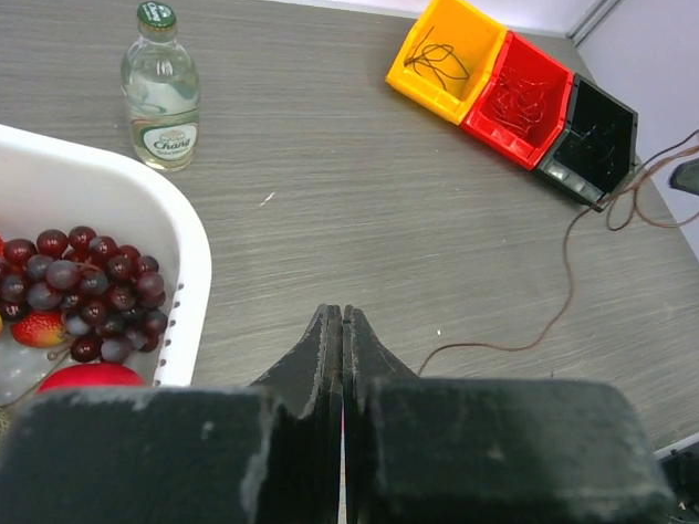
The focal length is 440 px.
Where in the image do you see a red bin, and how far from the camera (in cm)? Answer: <521, 102>, 66 centimetres
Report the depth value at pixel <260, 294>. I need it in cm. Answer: 43 centimetres
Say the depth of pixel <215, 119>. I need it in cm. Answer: 50 centimetres
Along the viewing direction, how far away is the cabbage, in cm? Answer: not visible
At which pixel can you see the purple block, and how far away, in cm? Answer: not in view
